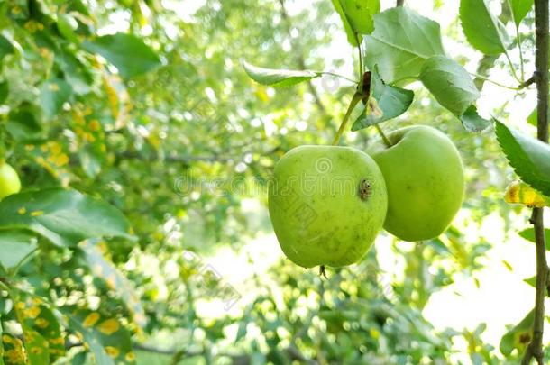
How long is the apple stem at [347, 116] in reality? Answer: 0.029 m
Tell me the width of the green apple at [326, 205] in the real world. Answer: 0.059 m
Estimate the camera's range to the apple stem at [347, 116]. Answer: 0.444 m
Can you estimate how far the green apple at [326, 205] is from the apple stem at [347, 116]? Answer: 0.047 m
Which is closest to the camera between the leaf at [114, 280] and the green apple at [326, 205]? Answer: the green apple
